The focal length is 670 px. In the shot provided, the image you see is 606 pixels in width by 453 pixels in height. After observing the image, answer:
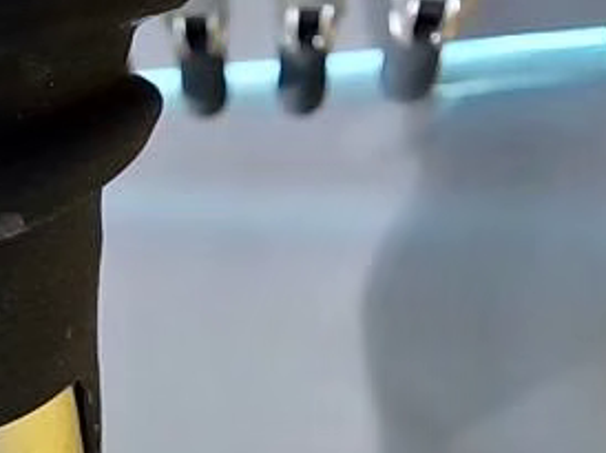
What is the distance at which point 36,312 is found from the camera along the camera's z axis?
0.077m

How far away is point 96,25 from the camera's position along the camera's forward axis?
0.060m

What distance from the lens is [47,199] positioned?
0.208 feet

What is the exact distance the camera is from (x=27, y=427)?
0.085 metres

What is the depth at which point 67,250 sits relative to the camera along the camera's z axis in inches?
2.99

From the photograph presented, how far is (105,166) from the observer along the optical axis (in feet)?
0.225

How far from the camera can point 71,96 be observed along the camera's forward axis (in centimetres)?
6.5

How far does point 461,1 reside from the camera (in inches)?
6.02
